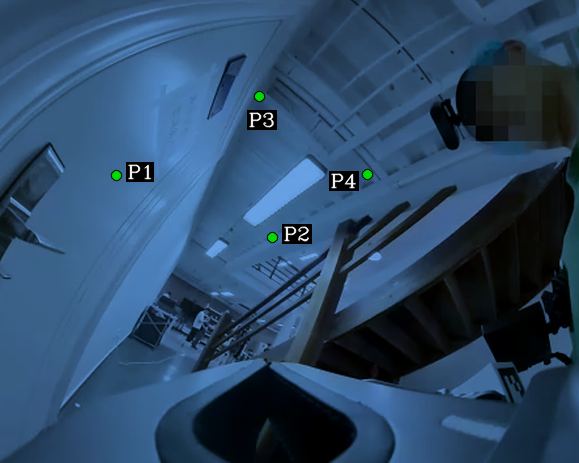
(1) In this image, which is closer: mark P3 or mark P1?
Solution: Mark P1.
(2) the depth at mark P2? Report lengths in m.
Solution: 2.92 m.
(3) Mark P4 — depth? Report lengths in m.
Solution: 1.64 m.
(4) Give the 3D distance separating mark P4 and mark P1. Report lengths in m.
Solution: 1.69 m.
